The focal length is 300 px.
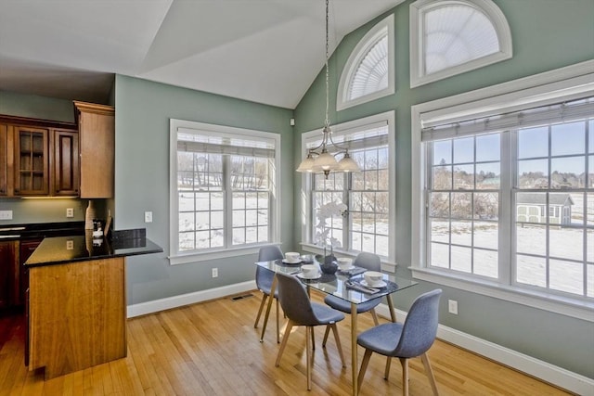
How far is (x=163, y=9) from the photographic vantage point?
2439 mm

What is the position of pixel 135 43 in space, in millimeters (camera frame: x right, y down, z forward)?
(-1526, -1469, 2854)

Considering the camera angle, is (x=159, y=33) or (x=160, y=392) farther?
(x=159, y=33)

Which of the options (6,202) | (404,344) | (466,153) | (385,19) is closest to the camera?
(404,344)

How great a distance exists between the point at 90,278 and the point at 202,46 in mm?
2659

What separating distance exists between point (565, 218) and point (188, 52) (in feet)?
12.9

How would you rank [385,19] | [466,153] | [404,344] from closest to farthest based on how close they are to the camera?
[404,344], [466,153], [385,19]

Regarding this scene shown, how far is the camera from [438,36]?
10.0ft

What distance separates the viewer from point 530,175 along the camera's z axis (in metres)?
2.48

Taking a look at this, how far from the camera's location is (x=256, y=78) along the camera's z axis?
13.4 ft

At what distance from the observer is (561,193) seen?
2326 mm

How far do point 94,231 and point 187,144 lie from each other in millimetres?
1523

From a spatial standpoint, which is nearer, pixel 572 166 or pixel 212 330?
pixel 572 166

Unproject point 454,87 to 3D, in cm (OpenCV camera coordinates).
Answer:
(149, -105, 285)

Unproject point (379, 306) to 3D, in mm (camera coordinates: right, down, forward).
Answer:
(961, 1270, 3521)

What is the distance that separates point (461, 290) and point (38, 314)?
3573 mm

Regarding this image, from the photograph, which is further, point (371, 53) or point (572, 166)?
point (371, 53)

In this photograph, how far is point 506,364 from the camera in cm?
251

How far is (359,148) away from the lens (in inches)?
150

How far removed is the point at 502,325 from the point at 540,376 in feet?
1.29

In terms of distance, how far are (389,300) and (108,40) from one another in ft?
11.3

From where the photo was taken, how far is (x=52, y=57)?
3.01 metres

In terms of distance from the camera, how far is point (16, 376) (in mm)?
2367
